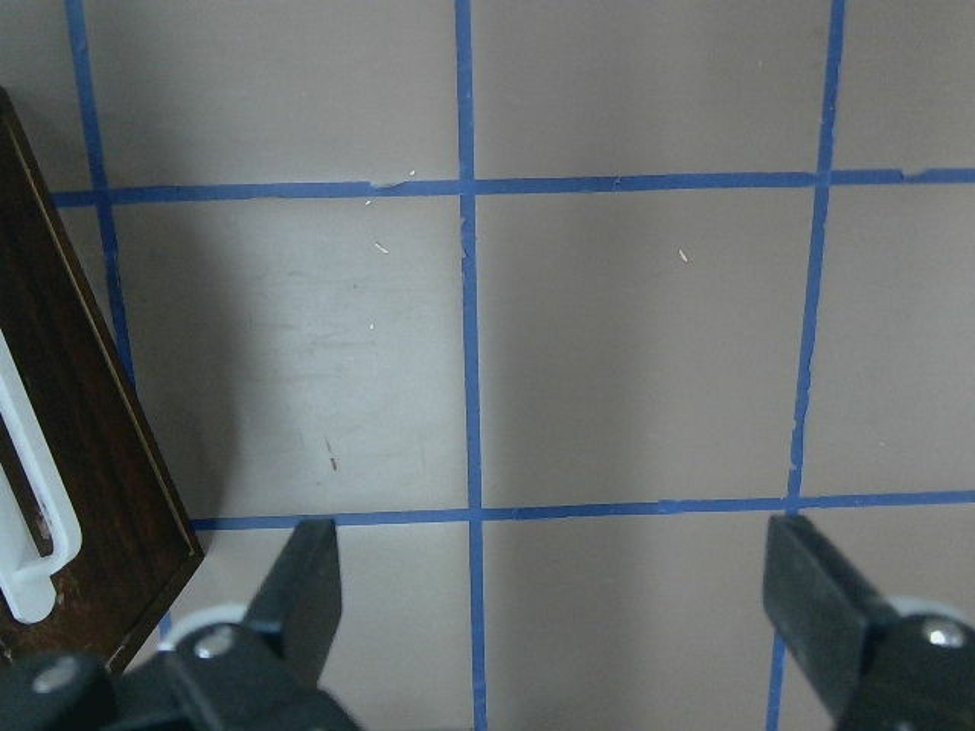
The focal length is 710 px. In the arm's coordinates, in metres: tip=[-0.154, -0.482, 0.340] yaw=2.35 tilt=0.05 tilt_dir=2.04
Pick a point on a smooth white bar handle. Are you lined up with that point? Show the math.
Smooth white bar handle: at (25, 570)
Going straight down, the gripper lands at: (502, 311)
Gap right in the image ≈ -0.232 m
Gap up in the image ≈ -0.091 m
Image right, in the arm's axes = (cos(yaw), sin(yaw)) = (cos(2.35), sin(2.35)) = (-0.703, 0.711)
Image up, in the arm's axes = (-sin(yaw), cos(yaw)) = (-0.711, -0.703)
Move = gap right · image right + gap up · image up = -0.232 · (-0.703, 0.711) + (-0.091) · (-0.711, -0.703) = (0.228, -0.101) m
Target = tip + move = (-0.154, -0.482) + (0.228, -0.101) = (0.074, -0.583) m
Distance to move = √(0.228² + (-0.101)²) = 0.249 m
Lined up (within 0.02 m)? 0.249 ≥ 0.02, so no
